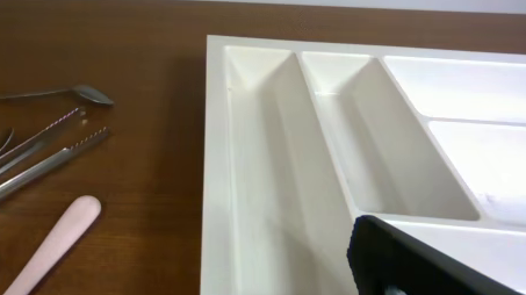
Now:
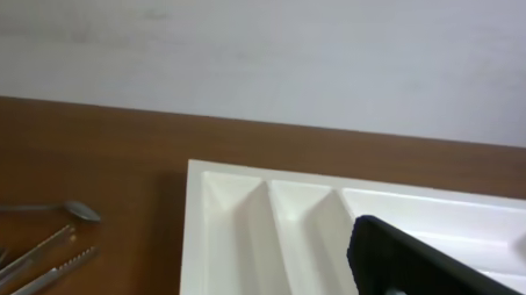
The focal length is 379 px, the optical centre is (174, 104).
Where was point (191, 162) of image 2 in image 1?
[209, 37]
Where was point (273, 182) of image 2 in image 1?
[304, 54]
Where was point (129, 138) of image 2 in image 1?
[139, 26]
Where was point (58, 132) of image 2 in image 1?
[62, 24]
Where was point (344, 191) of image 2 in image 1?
[386, 58]
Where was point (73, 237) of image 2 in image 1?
[84, 121]
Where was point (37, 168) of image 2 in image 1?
[41, 58]
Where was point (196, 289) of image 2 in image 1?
[223, 154]
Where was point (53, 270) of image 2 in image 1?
[65, 149]
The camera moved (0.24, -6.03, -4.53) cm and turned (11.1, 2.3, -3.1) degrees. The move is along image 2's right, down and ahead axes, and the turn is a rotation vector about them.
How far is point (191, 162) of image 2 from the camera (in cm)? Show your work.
In image 1: (209, 37)
Lens distortion: small
Without the rotation = (209, 37) rotated by (-11.1, -2.3, 3.1) degrees = (195, 113)
Disparity in y = 113 − 162 = -49 px
Pixels from centre = 113 − 104 = 9 px
Depth = (focal length × move down − pixels from centre × move ahead) ÷ disparity = (379 × (-6.03) − 9 × (-4.53)) ÷ (-49) = (-2285.37 − (-40.77)) ÷ (-49) = -2244.6 ÷ (-49) = 45.8 cm
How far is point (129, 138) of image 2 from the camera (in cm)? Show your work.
In image 1: (139, 26)
Lens distortion: small
Without the rotation = (139, 26) rotated by (-11.1, -2.3, 3.1) degrees = (127, 98)
Disparity in y = 98 − 138 = -40 px
Pixels from centre = 98 − 104 = -6 px
Depth = (focal length × move down − pixels from centre × move ahead) ÷ disparity = (379 × (-6.03) − (-6) × (-4.53)) ÷ (-40) = (-2285.37 − 27.18) ÷ (-40) = -2312.55 ÷ (-40) = 57.8 cm
